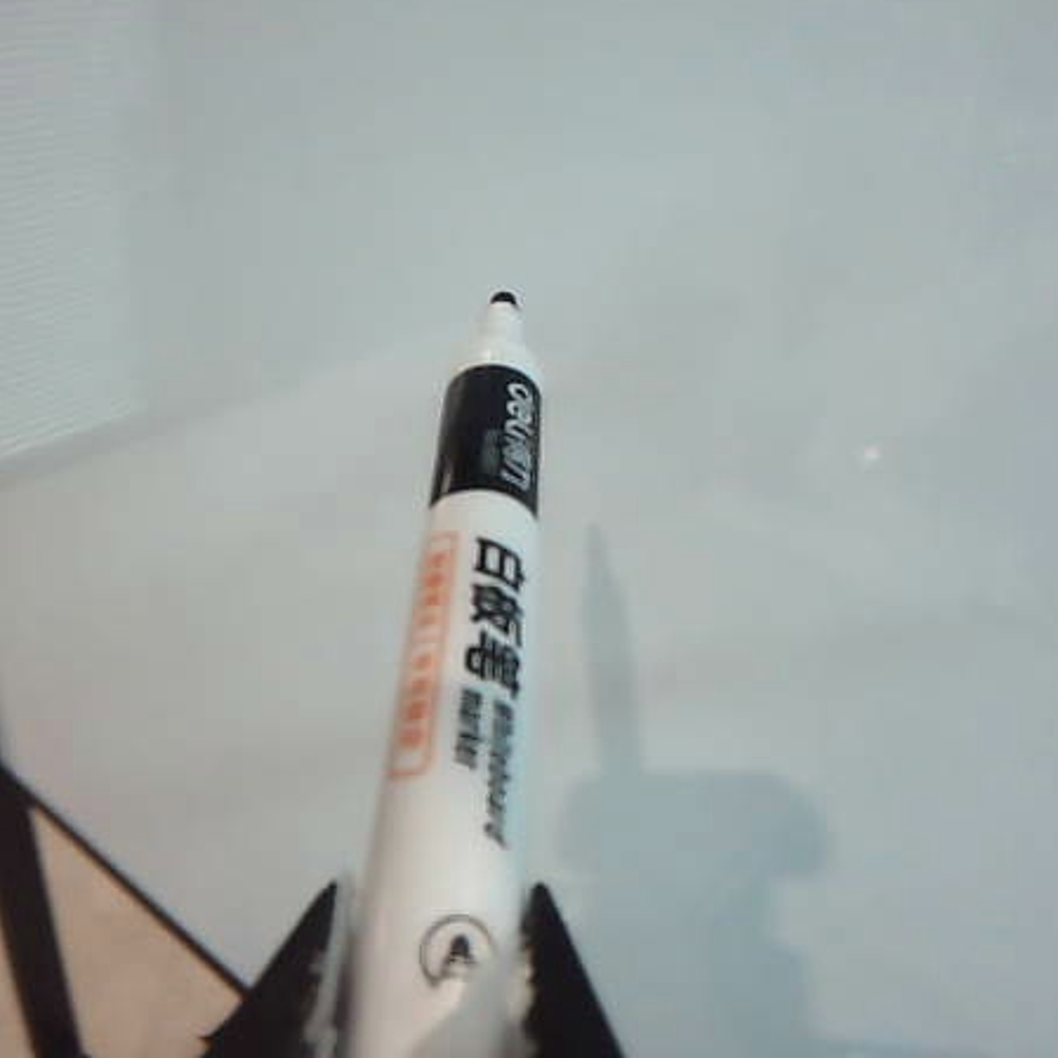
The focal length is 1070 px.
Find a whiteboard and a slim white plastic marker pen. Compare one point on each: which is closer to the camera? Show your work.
Whiteboard: pixel (880, 232), depth ≈ 25.4 cm
Slim white plastic marker pen: pixel (439, 894), depth ≈ 9.3 cm
Compare the depths: 9.3 < 25.4
Closer to the camera: slim white plastic marker pen
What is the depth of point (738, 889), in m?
0.368
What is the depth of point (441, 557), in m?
0.127
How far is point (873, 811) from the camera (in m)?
0.319
